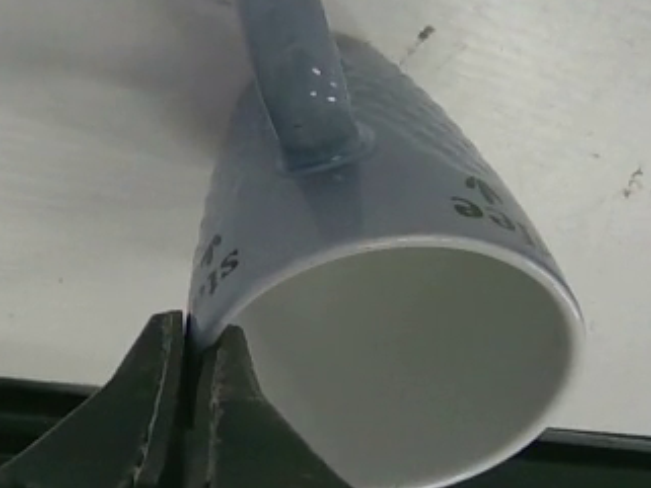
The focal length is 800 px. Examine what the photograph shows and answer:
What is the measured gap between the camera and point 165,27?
0.593 ft

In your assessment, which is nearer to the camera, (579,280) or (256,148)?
(256,148)

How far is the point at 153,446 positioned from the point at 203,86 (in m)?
0.13

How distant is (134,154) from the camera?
0.658 ft

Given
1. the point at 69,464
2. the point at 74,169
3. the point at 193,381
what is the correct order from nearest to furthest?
the point at 69,464 < the point at 193,381 < the point at 74,169

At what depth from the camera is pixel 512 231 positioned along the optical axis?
0.13 metres

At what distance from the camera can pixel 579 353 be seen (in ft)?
0.45

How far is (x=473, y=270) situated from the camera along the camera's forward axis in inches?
6.31

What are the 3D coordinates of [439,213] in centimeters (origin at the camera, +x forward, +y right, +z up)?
(12.3, 1.7, 0.5)

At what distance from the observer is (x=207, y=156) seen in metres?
0.21

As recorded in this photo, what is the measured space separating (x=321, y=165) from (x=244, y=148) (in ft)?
0.10

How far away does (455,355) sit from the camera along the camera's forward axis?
0.537 ft

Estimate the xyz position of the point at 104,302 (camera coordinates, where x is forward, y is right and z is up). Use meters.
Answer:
(0.231, -0.066, -0.017)

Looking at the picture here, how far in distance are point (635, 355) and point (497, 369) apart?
196mm

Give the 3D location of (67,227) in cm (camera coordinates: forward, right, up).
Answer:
(20.9, -7.0, 0.4)

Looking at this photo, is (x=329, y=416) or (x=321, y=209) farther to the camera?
(x=329, y=416)

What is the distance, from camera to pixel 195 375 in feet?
0.38

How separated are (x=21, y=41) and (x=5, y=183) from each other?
0.04 metres

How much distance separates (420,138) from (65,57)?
3.42 inches

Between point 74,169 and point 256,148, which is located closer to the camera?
point 256,148

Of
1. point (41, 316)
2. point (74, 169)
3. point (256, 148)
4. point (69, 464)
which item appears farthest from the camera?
point (41, 316)

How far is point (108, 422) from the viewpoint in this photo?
0.298 feet

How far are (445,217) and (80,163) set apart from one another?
11.1cm
